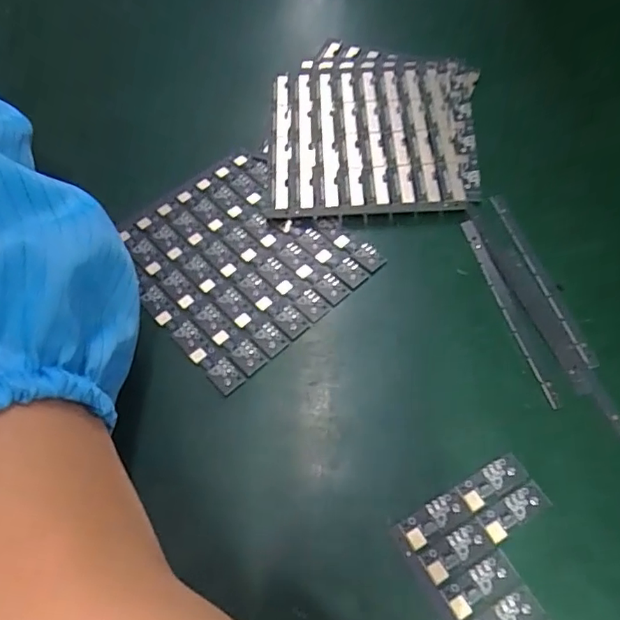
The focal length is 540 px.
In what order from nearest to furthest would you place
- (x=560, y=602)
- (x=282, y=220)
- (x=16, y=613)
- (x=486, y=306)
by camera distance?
(x=16, y=613)
(x=560, y=602)
(x=486, y=306)
(x=282, y=220)

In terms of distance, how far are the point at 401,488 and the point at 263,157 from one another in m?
0.178

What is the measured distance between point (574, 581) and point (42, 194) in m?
0.225

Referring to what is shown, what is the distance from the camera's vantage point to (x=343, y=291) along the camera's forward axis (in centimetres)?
24.2

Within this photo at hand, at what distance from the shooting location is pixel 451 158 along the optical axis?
273 millimetres

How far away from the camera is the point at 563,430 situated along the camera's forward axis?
0.207m

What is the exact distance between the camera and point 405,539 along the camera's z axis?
18.9 cm

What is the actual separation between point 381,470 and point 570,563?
70mm

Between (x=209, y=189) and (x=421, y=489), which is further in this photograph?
(x=209, y=189)

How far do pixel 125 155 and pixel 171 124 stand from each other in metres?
0.061

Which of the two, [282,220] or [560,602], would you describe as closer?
[560,602]

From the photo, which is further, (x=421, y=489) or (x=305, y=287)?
(x=305, y=287)

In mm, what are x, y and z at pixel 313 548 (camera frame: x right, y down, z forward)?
(1, 84, 189)

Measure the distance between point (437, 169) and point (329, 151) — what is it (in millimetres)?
56

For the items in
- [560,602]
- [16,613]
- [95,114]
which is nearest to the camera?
[16,613]

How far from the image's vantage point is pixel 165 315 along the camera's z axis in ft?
0.782

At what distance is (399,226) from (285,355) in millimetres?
85

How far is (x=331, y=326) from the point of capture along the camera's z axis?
9.16 inches

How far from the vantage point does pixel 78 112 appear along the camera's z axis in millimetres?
332

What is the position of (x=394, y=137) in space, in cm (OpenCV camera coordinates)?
(4.4, -9.0, 28.1)

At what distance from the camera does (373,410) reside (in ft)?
0.709

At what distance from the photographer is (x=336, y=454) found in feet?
0.678

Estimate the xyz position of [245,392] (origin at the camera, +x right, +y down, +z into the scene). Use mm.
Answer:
(-26, 33, 219)
